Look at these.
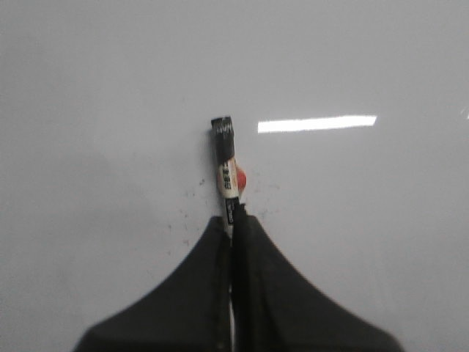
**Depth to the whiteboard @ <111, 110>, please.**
Roughly 0.357 meters from the viewpoint.

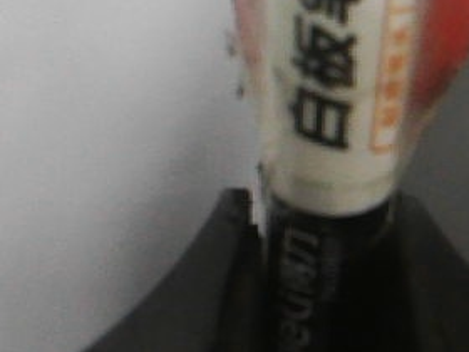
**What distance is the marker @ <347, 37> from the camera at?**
Close to 0.082 meters.

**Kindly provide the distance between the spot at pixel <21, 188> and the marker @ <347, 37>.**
approx 0.198 meters

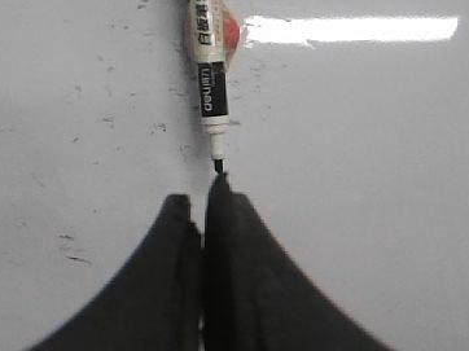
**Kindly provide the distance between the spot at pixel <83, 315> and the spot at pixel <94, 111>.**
~0.270 meters

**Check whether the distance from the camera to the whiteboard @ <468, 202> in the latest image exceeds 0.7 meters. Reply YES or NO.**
NO

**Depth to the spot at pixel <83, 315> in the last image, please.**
Approximately 0.081 meters.

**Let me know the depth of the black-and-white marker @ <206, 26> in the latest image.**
About 0.310 meters from the camera.

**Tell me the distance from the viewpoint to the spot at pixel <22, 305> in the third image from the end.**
Around 0.374 meters.

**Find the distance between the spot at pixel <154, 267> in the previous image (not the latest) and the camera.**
Close to 0.315 meters.

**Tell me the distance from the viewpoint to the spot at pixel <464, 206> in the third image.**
It's about 0.362 meters away.

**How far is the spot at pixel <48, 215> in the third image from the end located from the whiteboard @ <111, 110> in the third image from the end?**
Roughly 0.124 meters in a straight line.

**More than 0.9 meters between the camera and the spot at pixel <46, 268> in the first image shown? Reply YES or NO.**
NO

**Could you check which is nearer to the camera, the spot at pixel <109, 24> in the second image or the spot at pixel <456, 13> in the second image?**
The spot at pixel <456, 13> in the second image.

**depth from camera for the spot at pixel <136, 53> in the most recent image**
About 0.335 meters.

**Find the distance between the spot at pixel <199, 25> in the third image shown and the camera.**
About 0.310 meters from the camera.

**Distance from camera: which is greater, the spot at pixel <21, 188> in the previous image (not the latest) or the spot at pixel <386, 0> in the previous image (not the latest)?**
The more distant is the spot at pixel <21, 188> in the previous image (not the latest).

